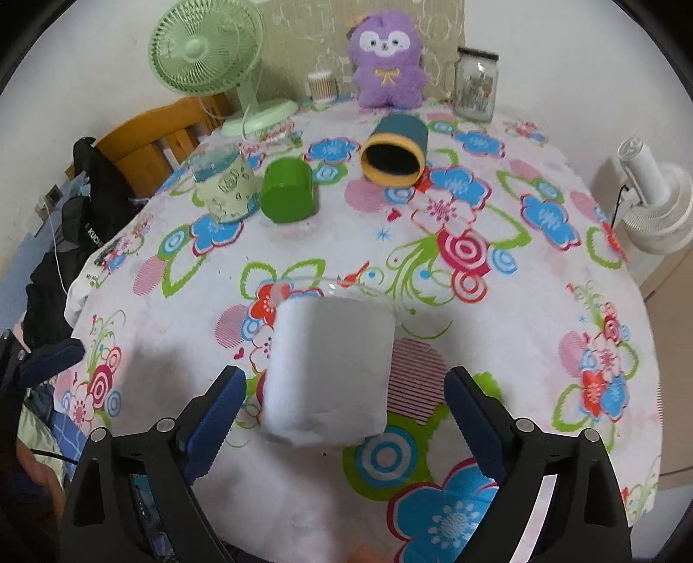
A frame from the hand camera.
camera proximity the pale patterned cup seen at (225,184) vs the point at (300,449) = the point at (300,449)
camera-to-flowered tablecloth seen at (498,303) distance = 178 millimetres
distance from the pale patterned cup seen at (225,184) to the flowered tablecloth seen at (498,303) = 262 millimetres
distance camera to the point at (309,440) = 100 millimetres
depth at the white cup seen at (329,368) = 110 millimetres
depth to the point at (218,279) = 228 millimetres
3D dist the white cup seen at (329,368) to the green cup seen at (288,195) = 170 millimetres
